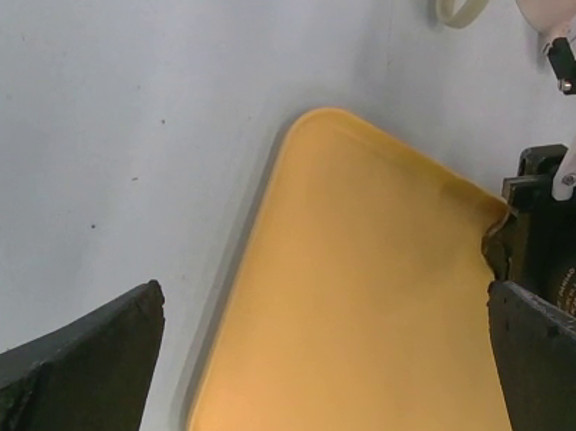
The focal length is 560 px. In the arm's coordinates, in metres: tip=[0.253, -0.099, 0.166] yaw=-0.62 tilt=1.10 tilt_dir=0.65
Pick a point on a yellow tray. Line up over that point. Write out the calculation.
Yellow tray: at (348, 401)
Where the gripper would land: (172, 299)
Gap right in the image ~ 0.104 m
Gap up in the image ~ -0.060 m
Image right, in the arm's axes = (cos(yaw), sin(yaw)) = (cos(-0.62), sin(-0.62)) = (0.814, -0.581)
Image up, in the arm's axes = (-sin(yaw), cos(yaw)) = (0.581, 0.814)
Move = gap right * image right + gap up * image up = 0.104 * (0.814, -0.581) + (-0.060) * (0.581, 0.814) = (0.050, -0.109) m
Target = tip + move = (0.253, -0.099) + (0.050, -0.109) = (0.303, -0.208) m
Length of the move = sqrt(0.050**2 + (-0.109)**2) = 0.120 m
Lined up already (within 0.02 m)? 0.120 >= 0.02, so no
